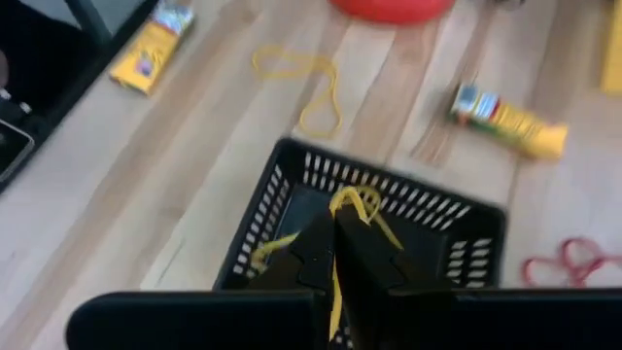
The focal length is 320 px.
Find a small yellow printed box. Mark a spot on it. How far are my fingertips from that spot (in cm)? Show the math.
Where the fingertips would meet: pixel (340, 226), depth: about 10.9 cm
Small yellow printed box: pixel (137, 71), depth: about 27.6 cm
Forward = object depth - fingertip depth = 27.6 - 10.9 = 16.7 cm
Right of the fingertips: about -16.1 cm
Down from the fingertips: about -10.7 cm
Total distance = sqrt(forward^2 + right^2 + down^2) = sqrt(16.7^2 + (-16.1)^2 + (-10.7)^2) = 25.5 cm
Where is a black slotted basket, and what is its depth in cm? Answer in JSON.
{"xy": [448, 227], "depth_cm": 23.1}
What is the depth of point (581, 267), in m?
0.237
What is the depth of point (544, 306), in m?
0.034
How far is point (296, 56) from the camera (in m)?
0.303
